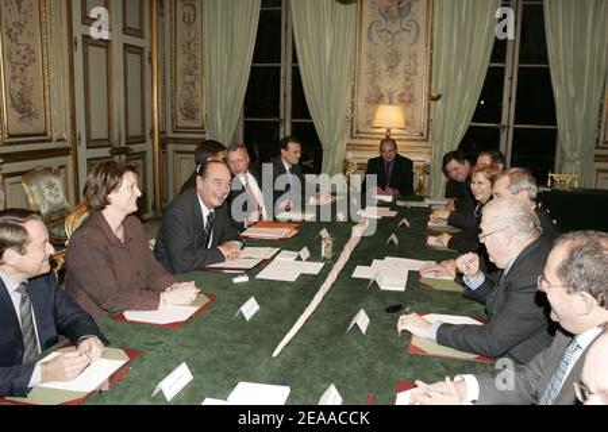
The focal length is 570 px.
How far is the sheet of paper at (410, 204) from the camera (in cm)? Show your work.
Edges: (396, 204), (429, 204)
Real span ≈ 30.3 cm
Span in pixels = 429 - 396 = 33 px
Distance from the camera = focal length × real span / span in pixels = 570 × 30.3 / 33 = 523.4 cm
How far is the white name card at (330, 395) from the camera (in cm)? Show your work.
Edges: (317, 402), (342, 402)
Real span ≈ 6.9 cm
Span in pixels = 342 - 317 = 25 px
Distance from the camera = focal length × real span / span in pixels = 570 × 6.9 / 25 = 157.3 cm
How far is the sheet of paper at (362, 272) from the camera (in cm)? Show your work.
Edges: (353, 271), (375, 273)
Real span ≈ 11.4 cm
Span in pixels = √((375 - 353)² + (273 - 271)²) = 22 px
Distance from the camera = focal length × real span / span in pixels = 570 × 11.4 / 22 = 295.4 cm
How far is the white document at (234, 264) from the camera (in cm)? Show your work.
Edges: (207, 265), (257, 265)
Real span ≈ 25.9 cm
Span in pixels = 257 - 207 = 50 px
Distance from the camera = focal length × real span / span in pixels = 570 × 25.9 / 50 = 295.3 cm
